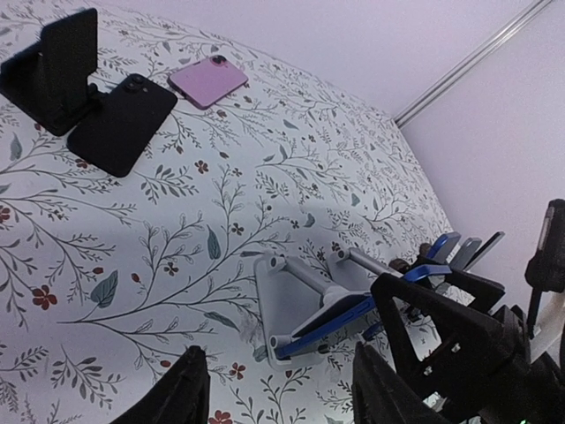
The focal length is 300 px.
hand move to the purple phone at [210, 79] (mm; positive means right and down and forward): -101, -82, +378
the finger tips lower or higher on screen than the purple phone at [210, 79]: lower
